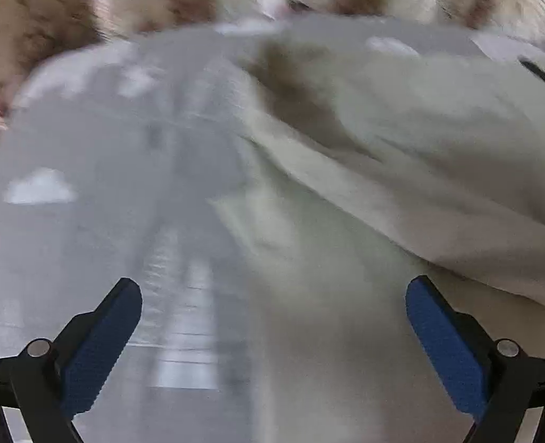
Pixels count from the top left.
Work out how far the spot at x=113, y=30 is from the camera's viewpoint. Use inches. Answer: I'd estimate 12.3 inches.
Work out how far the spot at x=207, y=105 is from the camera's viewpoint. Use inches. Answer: I'd estimate 10.2 inches.
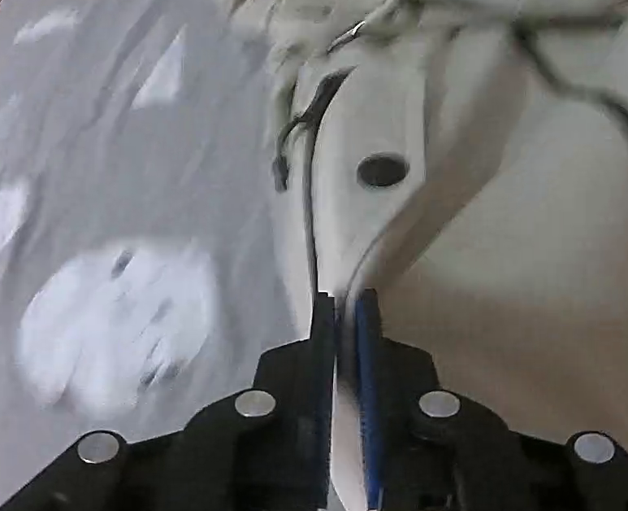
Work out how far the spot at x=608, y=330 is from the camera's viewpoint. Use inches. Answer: I'd estimate 7.6 inches.
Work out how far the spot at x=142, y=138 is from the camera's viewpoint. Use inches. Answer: I'd estimate 12.2 inches.
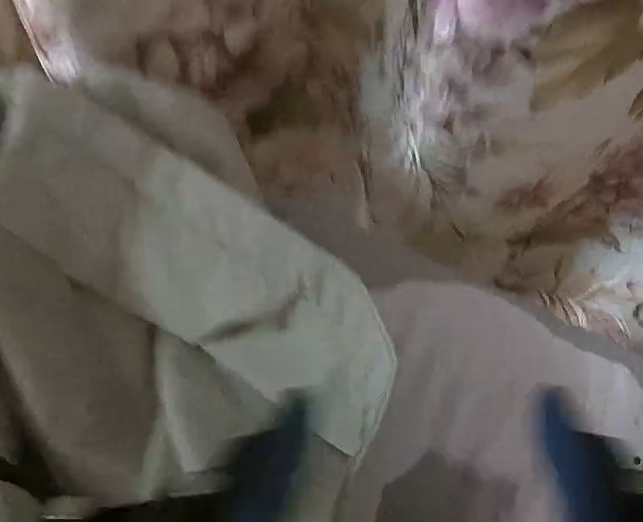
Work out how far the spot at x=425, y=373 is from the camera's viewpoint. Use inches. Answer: I'd estimate 7.7 inches.
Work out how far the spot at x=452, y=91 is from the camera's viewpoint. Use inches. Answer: I'd estimate 7.5 inches.
